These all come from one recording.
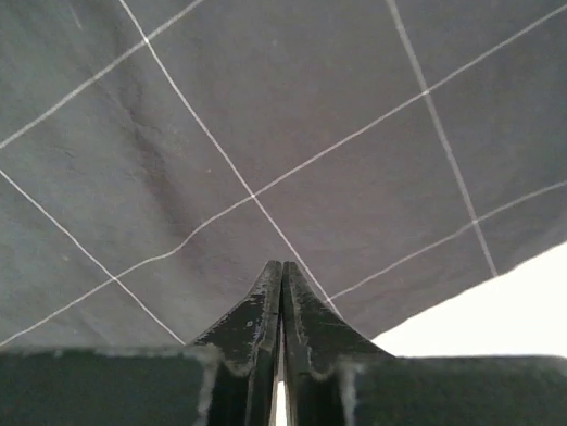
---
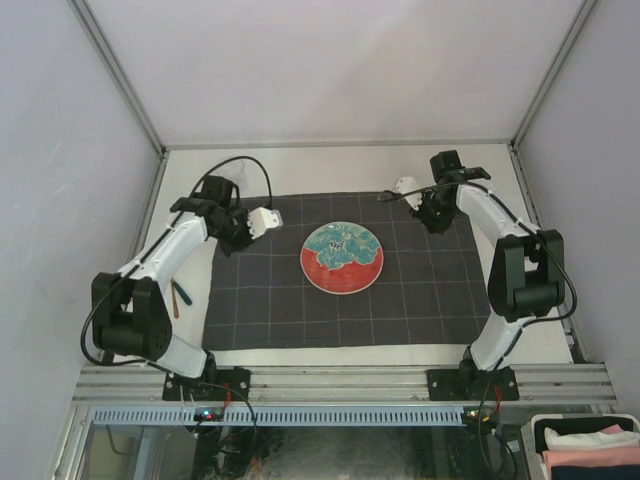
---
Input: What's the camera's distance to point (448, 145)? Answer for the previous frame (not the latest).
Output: ~22.3 cm
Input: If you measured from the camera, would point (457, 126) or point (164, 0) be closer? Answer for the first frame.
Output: point (164, 0)
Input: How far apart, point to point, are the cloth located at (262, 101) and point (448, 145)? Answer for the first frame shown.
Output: ~10.1 cm
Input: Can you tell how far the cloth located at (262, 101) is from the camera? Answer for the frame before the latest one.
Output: ~20.1 cm
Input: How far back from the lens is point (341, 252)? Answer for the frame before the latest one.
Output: ~25.0 cm
